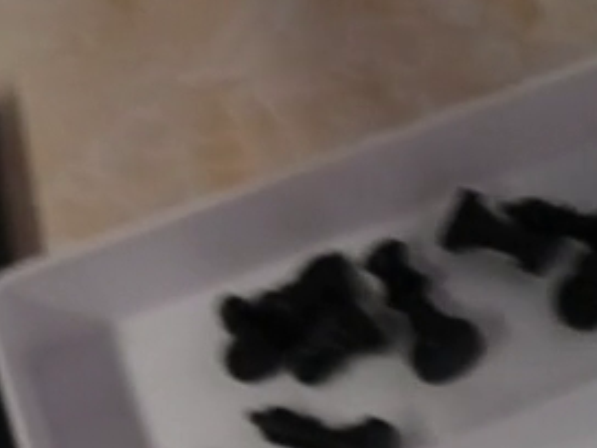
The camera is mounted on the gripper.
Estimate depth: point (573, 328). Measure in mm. 286 millimetres
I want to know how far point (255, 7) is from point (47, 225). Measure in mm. 101 millimetres
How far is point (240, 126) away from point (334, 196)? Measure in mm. 54 millimetres
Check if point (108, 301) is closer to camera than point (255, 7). yes
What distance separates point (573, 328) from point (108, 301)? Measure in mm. 122 millimetres
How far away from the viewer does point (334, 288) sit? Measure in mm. 292 millimetres
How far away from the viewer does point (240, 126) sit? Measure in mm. 336 millimetres
